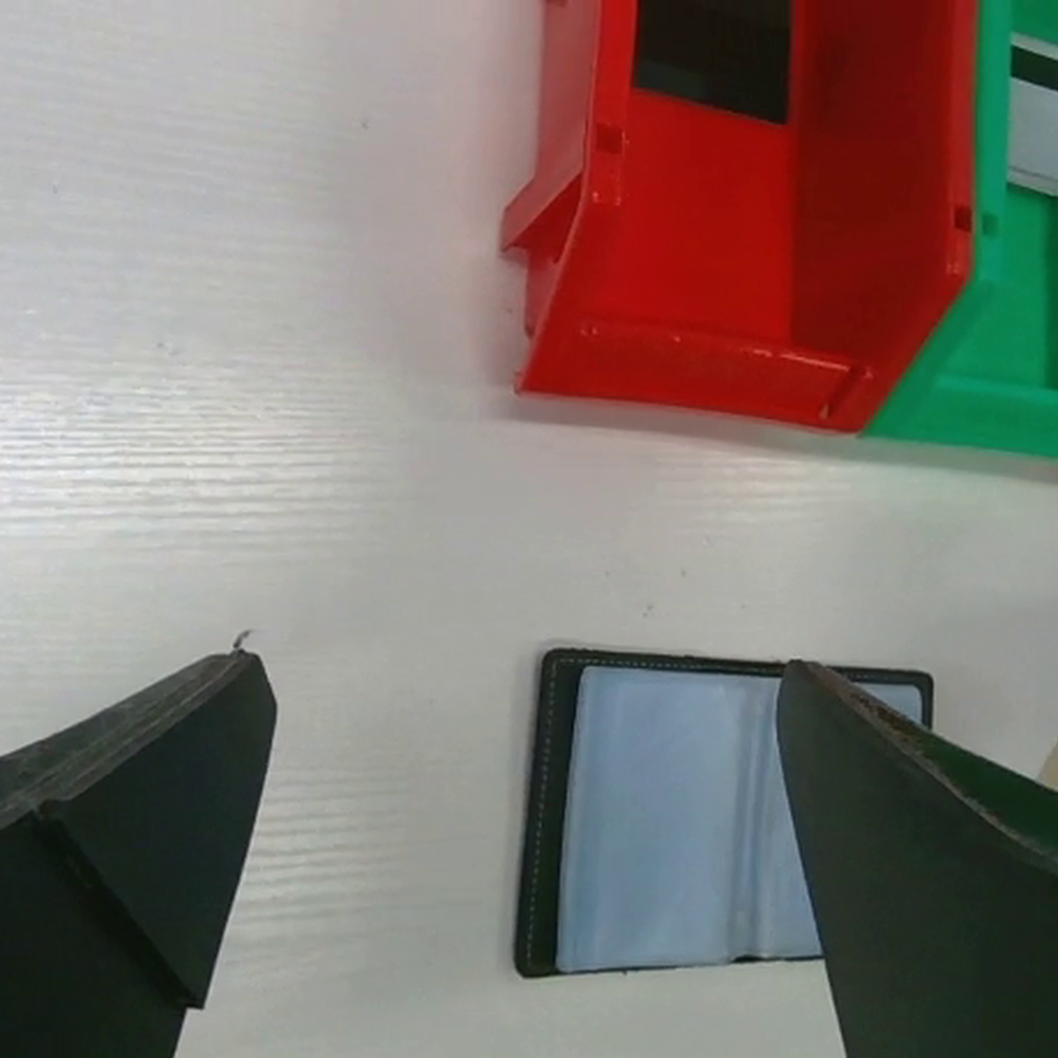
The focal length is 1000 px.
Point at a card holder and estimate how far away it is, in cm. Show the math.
Location: (662, 863)
Edges: (646, 656), (668, 966)
Size in pixels = √((668 − 646)² + (966 − 656)²) = 311 px
Real size ≈ 10.3 cm
Distance = focal length × real size ÷ size in pixels = 1000 × 10.3 ÷ 311 = 33.1 cm
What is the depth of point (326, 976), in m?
0.30
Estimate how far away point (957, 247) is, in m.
0.29
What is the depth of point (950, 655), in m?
0.38
